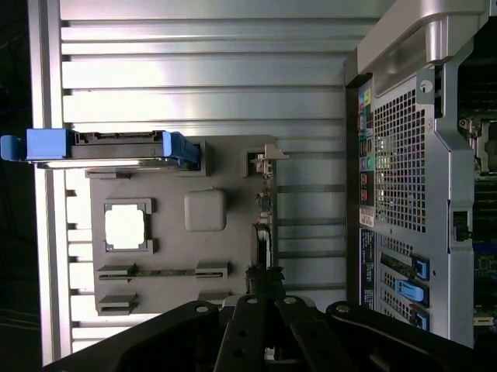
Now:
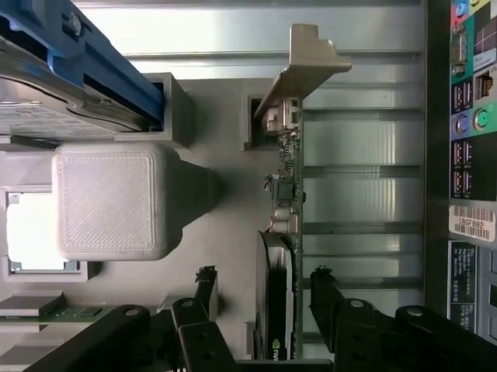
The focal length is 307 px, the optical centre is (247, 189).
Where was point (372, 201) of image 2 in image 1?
[318, 205]
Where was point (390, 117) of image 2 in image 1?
[328, 156]
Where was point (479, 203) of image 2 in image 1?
[369, 207]
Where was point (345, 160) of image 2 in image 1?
[303, 182]
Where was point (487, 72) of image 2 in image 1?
[370, 139]
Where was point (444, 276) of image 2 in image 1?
[357, 248]
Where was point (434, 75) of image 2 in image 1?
[350, 135]
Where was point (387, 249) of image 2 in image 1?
[327, 234]
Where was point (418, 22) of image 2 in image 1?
[343, 101]
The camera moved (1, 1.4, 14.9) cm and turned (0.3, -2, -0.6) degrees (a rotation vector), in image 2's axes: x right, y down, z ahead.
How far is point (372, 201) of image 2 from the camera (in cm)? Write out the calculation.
Same point in image 1: (318, 205)
Lens distortion: small
With the camera's turn undone = (318, 205) rotated by (-0.3, 2, 0.6) degrees = (329, 208)
Disparity in x = 329 − 372 = -43 px
Pixels from centre = 329 − 247 = 82 px
Depth = (focal length × move right − pixels from centre × move ahead) / disparity = (307 × 1 − 82 × 14.9) / (-43) = (307 − 1221.8) / (-43) = -914.8 / (-43) = 21.3 cm
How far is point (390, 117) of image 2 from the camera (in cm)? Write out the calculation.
Same point in image 1: (328, 156)
Lens distortion: small
With the camera's turn undone = (328, 156) rotated by (-0.3, 2, 0.6) degrees = (340, 158)
Disparity in x = 340 − 390 = -50 px
Pixels from centre = 340 − 247 = 93 px
Depth = (focal length × move right − pixels from centre × move ahead) / disparity = (307 × 1 − 93 × 14.9) / (-50) = (307 − 1385.7) / (-50) = -1078.7 / (-50) = 21.6 cm
